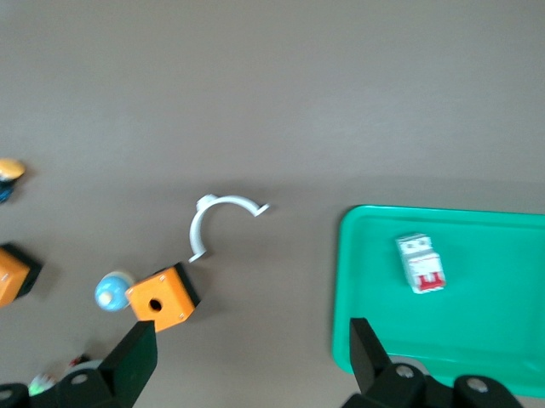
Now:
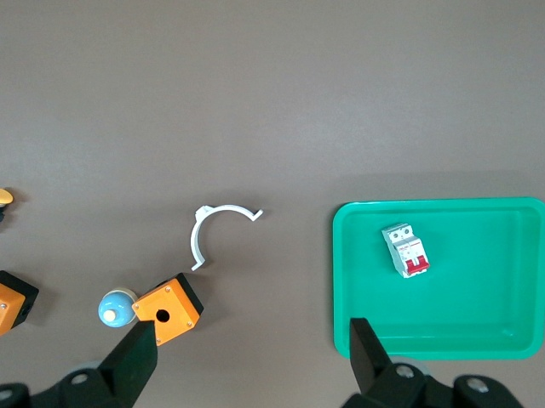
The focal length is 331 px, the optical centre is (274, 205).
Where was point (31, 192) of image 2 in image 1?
[41, 167]
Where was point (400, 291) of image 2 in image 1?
[411, 306]
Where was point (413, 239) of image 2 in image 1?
[429, 252]
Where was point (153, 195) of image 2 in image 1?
[158, 179]
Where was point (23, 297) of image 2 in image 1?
[28, 270]
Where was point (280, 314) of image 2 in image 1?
[278, 316]
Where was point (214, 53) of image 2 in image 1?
[229, 33]
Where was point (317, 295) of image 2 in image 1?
[319, 300]
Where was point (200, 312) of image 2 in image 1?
[196, 304]
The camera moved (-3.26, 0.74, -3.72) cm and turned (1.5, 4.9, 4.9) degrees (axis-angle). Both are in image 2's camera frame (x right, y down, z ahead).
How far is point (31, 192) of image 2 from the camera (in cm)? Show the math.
Same point in image 1: (41, 167)
Lens distortion: small
Without the rotation = (41, 167) rotated by (-1.5, -4.9, -4.9) degrees = (-6, 196)
Disparity in x = -6 - 31 = -37 px
Pixels from centre = -6 - 274 = -280 px
Depth = (focal length * move right - pixels from centre * move ahead) / disparity = (331 * (-3.26) - (-280) * (-3.72)) / (-37) = (-1079.06 - 1041.6) / (-37) = -2120.66 / (-37) = 57.3 cm
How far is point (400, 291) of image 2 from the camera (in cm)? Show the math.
Same point in image 1: (411, 306)
Lens distortion: small
Without the rotation = (411, 306) rotated by (-1.5, -4.9, -4.9) degrees = (388, 302)
Disparity in x = 388 - 400 = -12 px
Pixels from centre = 388 - 274 = 114 px
Depth = (focal length * move right - pixels from centre * move ahead) / disparity = (331 * (-3.26) - 114 * (-3.72)) / (-12) = (-1079.06 - (-424.08)) / (-12) = -654.98 / (-12) = 54.6 cm
